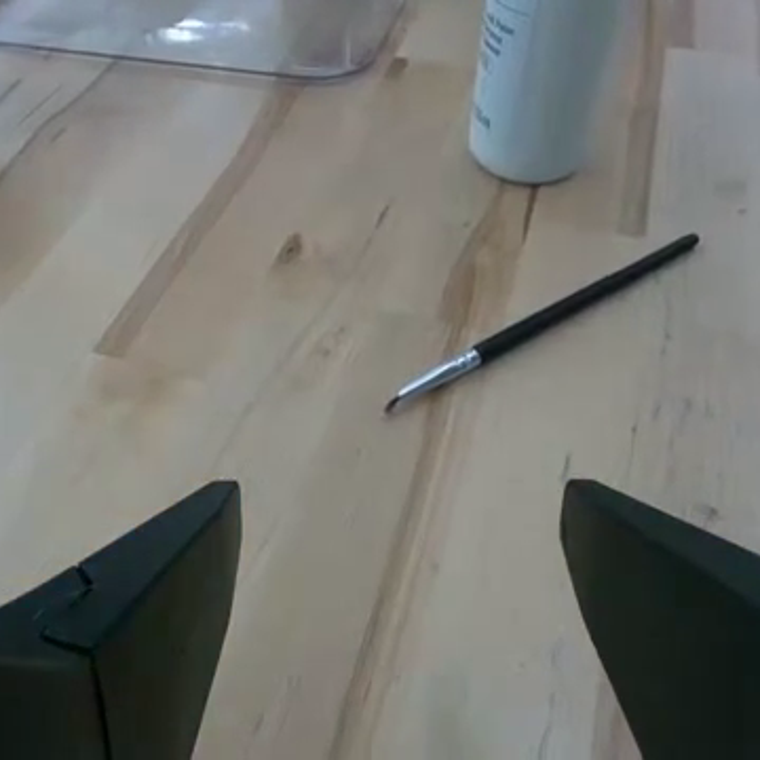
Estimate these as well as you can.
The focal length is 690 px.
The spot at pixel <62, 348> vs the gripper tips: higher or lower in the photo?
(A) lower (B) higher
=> B
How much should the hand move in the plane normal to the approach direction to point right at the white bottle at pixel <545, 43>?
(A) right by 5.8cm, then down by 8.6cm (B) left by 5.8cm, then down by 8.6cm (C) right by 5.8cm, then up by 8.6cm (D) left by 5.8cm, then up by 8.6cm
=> C
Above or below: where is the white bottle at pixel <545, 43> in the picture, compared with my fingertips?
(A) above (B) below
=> A
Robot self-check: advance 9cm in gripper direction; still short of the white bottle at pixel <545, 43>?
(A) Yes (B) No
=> A
